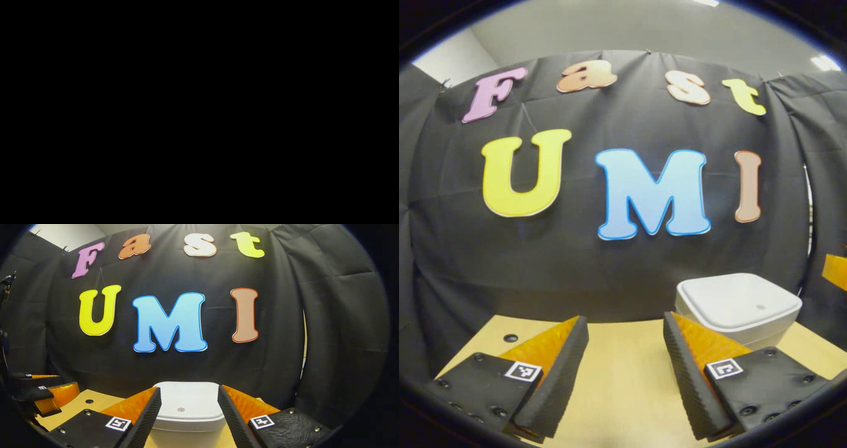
What distance separates the spot at pixel column 114, row 270 from the camera (cm)? Digits only.

56.0

What distance is there between the spot at pixel column 114, row 270 and the spot at pixel column 225, row 324 (cm)? Digits only.

69.2

In three-dimensional space, how far apart are the spot at pixel column 191, row 363 and the spot at pixel column 107, row 298 (cm)? Digits only.

57.6

Let me know whether the spot at pixel column 191, row 363 is farther from the camera than 38 centimeters.

Yes.

How far does the spot at pixel column 225, row 324 lie from the point of view of this shot (cm)? Digits only.

63.1

